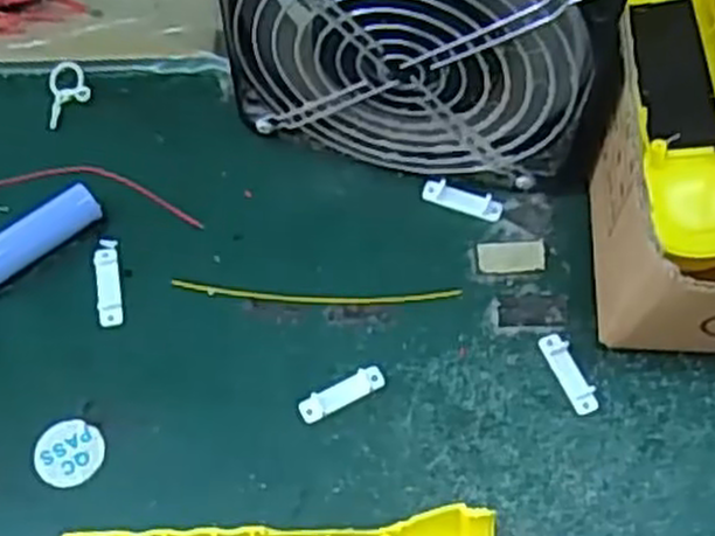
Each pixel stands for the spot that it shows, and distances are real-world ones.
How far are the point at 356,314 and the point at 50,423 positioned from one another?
0.14 m

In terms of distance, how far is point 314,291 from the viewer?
0.42 m

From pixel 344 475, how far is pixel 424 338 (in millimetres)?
70

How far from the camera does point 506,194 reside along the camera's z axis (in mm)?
437

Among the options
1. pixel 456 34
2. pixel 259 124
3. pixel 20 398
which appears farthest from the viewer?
pixel 259 124

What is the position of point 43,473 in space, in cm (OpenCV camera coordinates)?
(-12.7, 8.3, 37.5)

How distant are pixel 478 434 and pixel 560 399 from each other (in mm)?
39

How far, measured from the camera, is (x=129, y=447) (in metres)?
0.38

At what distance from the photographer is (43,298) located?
411 millimetres

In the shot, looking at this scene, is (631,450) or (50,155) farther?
(50,155)

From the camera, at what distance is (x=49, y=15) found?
479 millimetres

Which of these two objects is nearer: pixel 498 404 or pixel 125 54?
pixel 498 404

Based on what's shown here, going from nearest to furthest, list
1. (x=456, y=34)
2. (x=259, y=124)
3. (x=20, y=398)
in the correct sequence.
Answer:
(x=456, y=34)
(x=20, y=398)
(x=259, y=124)

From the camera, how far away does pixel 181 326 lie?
40.6 centimetres

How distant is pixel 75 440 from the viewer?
0.38 metres

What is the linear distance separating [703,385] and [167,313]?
0.768 ft

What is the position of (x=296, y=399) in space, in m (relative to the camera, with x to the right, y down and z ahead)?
(-0.026, 0.056, 0.391)

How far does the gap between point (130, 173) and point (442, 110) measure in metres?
0.15

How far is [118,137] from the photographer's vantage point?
45.3cm

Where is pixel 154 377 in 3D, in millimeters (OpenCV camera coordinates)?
(-87, 47, 397)

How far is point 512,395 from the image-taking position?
1.292ft

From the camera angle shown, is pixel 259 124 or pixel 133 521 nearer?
pixel 133 521

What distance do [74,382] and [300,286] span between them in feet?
0.35
